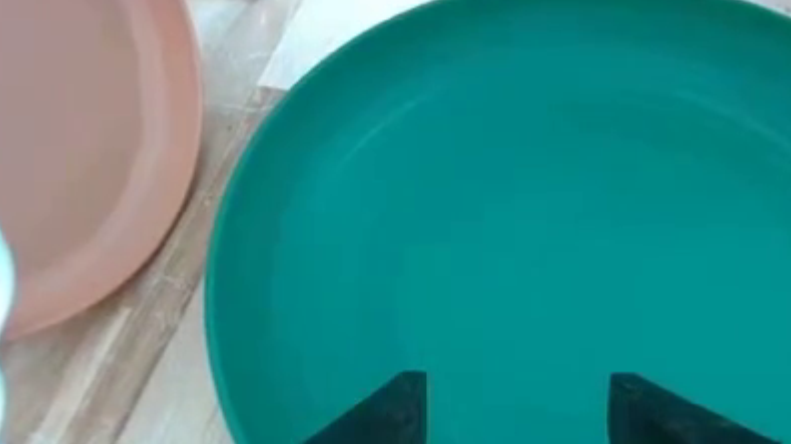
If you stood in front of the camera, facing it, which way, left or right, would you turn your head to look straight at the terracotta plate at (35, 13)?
Right.
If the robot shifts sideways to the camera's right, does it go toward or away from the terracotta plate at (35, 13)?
Away from.
